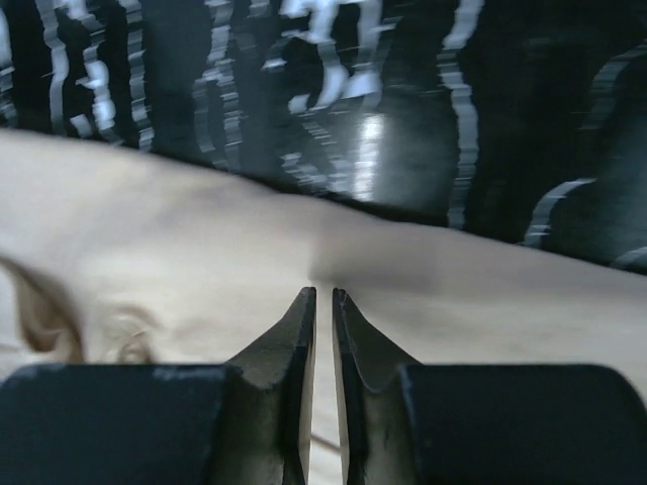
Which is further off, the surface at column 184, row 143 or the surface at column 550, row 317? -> surface at column 184, row 143
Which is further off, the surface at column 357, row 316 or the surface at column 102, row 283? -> surface at column 102, row 283
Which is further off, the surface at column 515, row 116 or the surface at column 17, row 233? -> surface at column 17, row 233
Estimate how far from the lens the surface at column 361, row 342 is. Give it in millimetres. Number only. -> 94
